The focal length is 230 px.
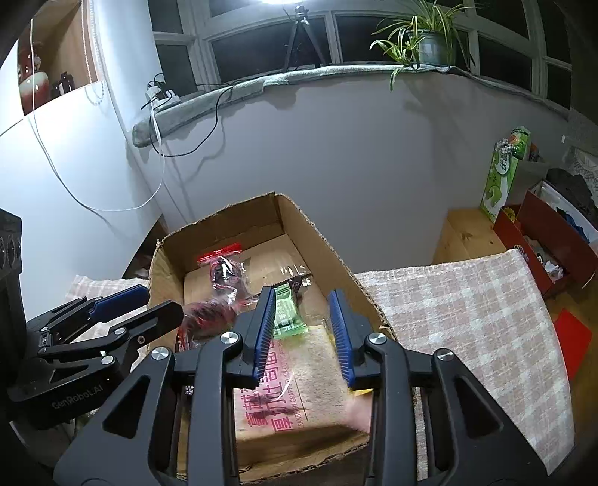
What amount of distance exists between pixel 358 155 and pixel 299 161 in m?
0.15

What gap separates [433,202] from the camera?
63.4 centimetres

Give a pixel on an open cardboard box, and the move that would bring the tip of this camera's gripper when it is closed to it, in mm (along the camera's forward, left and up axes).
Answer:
(224, 217), offset (139, 93, 59)

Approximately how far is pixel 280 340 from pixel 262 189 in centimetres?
52.9

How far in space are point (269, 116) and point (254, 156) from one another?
4.47 inches

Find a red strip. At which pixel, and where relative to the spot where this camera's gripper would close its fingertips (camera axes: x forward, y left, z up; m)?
(202, 318), offset (0.034, 0.079, -0.029)

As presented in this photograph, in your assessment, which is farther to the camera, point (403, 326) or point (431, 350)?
point (403, 326)

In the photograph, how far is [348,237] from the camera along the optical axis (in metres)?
0.73

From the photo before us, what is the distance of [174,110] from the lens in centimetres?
47.4

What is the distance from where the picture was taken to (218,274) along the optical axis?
225 mm

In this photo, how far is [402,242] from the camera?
2.443ft

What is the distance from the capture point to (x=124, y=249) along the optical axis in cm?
52.0

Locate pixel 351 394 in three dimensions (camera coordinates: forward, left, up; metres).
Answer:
(0.122, -0.034, -0.103)

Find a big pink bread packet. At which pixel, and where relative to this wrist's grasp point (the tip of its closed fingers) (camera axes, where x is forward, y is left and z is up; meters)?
[288, 389], offset (-0.002, 0.009, -0.064)

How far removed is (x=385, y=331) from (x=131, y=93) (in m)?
0.87

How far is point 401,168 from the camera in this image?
1.861ft

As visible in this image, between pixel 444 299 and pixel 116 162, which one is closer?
pixel 444 299

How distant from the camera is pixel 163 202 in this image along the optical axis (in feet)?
2.21

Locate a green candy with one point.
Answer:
(288, 318)

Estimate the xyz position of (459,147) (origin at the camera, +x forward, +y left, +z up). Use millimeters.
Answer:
(503, -452, 252)

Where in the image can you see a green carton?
(503,176)

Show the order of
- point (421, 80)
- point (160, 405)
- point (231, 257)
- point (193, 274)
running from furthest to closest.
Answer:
point (421, 80) > point (193, 274) > point (231, 257) > point (160, 405)

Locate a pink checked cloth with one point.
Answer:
[467,318]
